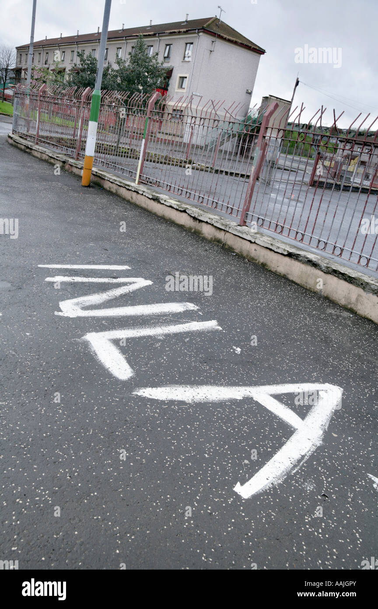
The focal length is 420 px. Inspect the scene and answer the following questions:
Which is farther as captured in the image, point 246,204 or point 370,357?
point 246,204

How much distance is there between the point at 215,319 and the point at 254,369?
3.52 ft

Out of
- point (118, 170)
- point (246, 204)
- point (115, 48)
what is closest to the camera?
point (246, 204)

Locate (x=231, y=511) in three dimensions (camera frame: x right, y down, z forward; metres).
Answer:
(0.25, 1.22, 2.48)

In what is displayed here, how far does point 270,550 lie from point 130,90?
126 feet

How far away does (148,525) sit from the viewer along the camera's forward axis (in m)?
2.30

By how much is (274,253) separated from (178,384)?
13.0 ft

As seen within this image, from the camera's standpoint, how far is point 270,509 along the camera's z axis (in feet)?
8.39

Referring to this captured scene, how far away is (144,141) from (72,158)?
16.5 feet

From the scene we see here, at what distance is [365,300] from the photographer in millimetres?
5707

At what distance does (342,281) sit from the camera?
5973 millimetres

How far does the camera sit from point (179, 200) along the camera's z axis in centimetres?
966

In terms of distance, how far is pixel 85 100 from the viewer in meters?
12.7

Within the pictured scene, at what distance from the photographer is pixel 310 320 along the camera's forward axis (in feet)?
17.9

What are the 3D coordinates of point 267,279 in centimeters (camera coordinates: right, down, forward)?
(126, -40, 669)

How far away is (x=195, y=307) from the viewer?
524 cm

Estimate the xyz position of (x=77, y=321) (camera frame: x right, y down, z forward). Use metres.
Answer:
(-1.16, 0.18, 4.38)

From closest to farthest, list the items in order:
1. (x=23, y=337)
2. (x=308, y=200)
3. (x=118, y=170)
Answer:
(x=23, y=337) < (x=118, y=170) < (x=308, y=200)

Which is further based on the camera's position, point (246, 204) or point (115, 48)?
point (115, 48)

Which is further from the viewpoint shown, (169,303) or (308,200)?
(308,200)

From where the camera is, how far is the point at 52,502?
2332mm

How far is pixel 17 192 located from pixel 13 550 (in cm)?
903

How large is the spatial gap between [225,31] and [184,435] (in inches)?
1794
